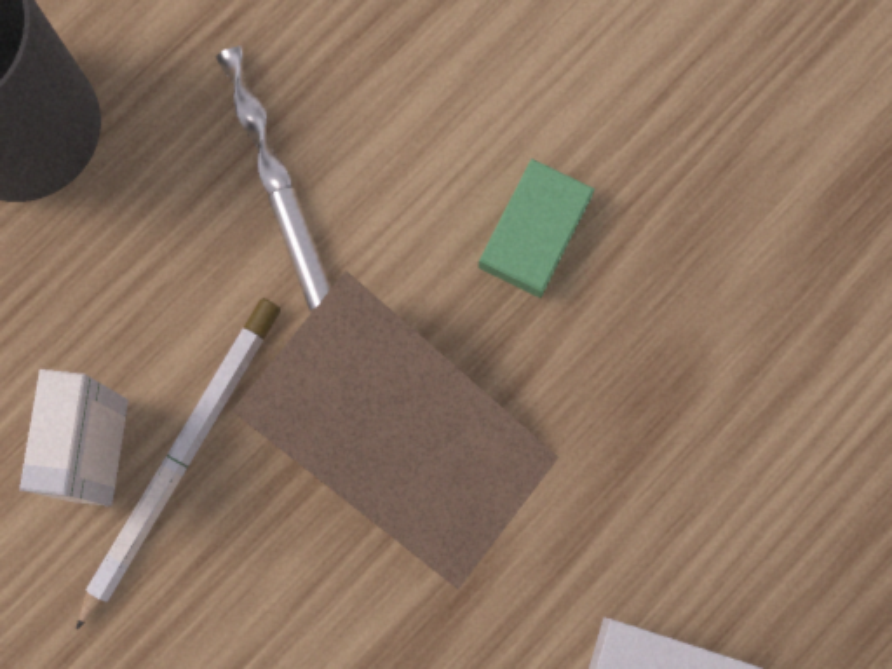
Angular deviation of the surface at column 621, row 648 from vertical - 90°
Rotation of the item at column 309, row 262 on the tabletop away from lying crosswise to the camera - 69°
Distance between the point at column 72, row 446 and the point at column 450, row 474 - 138 mm
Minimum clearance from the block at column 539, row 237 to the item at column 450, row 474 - 40 mm
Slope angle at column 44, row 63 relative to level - 89°
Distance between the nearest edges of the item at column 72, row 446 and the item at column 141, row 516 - 9 mm
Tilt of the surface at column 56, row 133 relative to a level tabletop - 89°
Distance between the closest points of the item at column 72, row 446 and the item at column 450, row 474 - 50 mm
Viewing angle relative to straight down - 10°
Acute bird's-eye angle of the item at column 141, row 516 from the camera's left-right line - 61°
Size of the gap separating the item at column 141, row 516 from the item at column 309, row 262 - 10 mm
